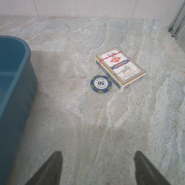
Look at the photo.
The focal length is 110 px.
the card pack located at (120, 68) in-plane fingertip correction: Right: 4.2 cm, up: 3.0 cm
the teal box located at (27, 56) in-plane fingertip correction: Left: 9.5 cm, up: 6.1 cm
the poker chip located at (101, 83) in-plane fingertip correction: Right: 0.5 cm, up: 0.7 cm
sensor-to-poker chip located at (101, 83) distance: 20.7 cm
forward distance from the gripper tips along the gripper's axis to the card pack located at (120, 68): 14.3 cm
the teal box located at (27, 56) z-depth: 14.7 cm
